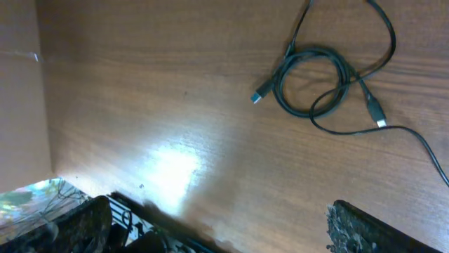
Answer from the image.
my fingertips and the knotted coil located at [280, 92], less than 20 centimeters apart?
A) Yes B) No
B) No

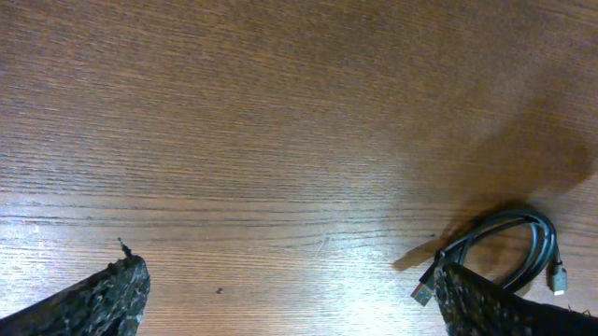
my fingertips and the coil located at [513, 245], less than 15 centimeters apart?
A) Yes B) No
B) No

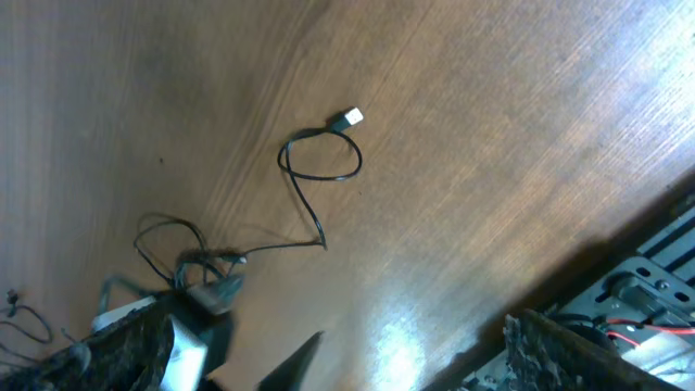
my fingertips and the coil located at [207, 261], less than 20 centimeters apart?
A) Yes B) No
B) No

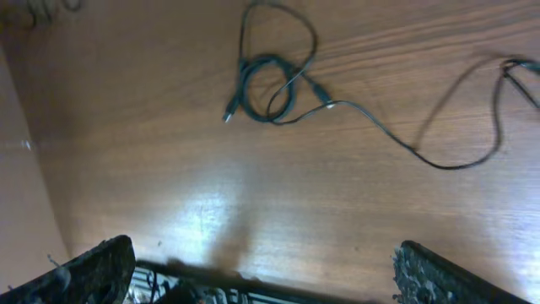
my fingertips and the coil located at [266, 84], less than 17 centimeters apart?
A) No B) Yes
A) No

